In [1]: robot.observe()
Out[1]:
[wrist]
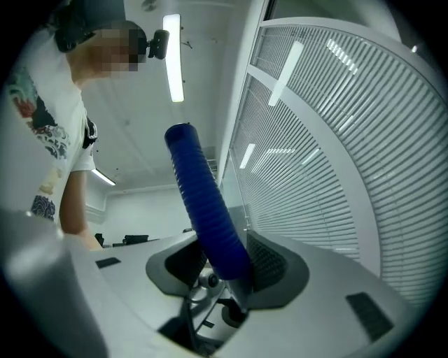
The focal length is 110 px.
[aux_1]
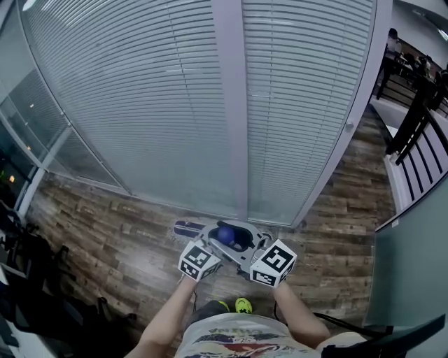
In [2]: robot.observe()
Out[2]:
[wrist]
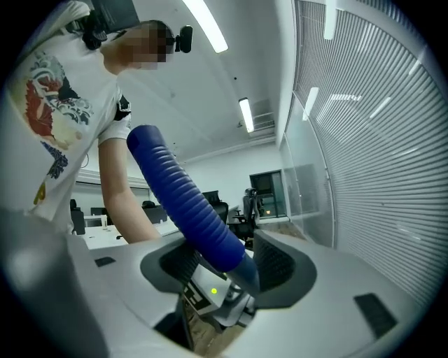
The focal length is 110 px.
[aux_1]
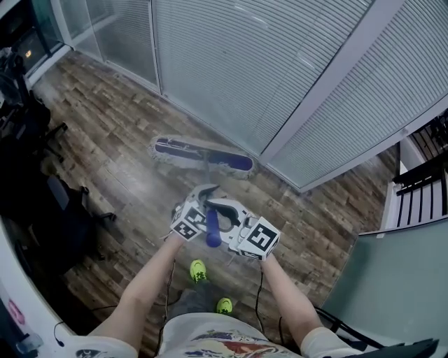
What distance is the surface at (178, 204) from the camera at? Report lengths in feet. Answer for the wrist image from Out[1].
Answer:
13.1 feet
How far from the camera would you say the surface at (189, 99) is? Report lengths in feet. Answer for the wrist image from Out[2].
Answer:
8.0 feet
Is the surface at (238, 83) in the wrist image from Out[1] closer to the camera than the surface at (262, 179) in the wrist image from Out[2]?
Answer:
yes
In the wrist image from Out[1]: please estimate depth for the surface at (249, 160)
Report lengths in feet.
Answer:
4.0 feet
